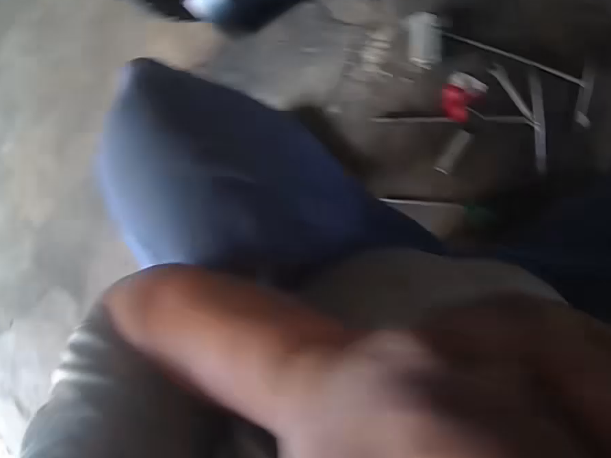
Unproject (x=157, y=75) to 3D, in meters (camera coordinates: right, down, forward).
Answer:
(-0.143, -0.141, 0.362)

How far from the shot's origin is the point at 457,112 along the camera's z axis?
0.661 metres

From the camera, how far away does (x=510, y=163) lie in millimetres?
650

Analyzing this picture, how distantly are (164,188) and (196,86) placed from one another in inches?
4.05

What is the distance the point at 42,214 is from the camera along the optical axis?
2.999ft

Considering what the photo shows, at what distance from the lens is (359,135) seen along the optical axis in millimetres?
708

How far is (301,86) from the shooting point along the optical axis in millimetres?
729

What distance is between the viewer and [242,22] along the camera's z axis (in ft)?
1.336

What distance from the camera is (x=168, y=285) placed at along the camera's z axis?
9.30 inches

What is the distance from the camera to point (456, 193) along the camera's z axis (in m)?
0.678

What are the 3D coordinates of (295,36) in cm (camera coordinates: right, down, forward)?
(-2.3, -35.2, 71.9)

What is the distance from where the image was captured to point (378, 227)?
0.436 metres

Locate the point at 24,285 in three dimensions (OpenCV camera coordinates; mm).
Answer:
(-769, 179, 963)

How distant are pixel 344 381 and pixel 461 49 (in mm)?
663
